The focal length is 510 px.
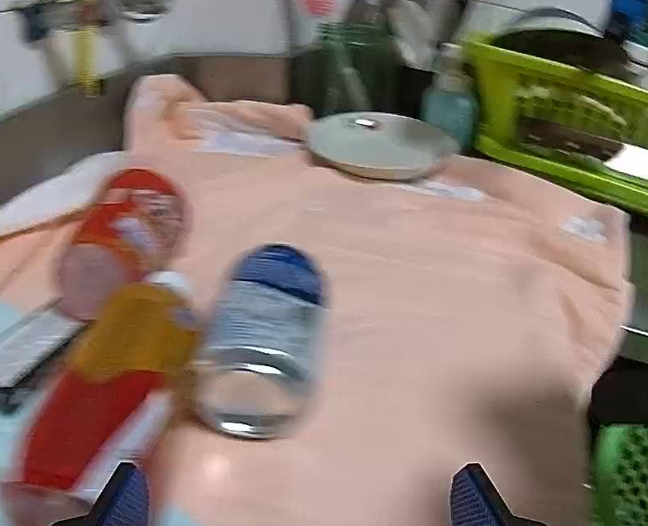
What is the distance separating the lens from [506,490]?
233mm

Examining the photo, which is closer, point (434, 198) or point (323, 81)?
point (434, 198)

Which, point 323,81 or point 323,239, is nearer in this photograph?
point 323,239

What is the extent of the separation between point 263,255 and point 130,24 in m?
0.477

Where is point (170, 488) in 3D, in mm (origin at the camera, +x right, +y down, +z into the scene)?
(-75, 109, 224)

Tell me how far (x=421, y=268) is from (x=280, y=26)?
1.424 feet

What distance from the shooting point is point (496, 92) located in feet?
1.746

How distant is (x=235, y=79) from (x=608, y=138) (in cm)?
48.1

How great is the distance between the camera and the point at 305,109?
658mm

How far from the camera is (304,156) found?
1.952 feet

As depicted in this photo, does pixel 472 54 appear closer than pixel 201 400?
No

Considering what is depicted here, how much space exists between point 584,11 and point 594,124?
344mm

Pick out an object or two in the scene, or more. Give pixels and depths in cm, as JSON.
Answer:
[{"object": "blue can", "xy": [262, 342], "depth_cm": 23.1}]

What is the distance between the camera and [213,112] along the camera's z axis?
64.6cm

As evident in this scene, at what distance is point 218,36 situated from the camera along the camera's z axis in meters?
0.665

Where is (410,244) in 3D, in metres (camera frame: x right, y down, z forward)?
(0.074, -0.017, 0.440)

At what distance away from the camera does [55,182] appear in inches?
17.30

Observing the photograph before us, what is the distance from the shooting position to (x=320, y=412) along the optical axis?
0.900 ft
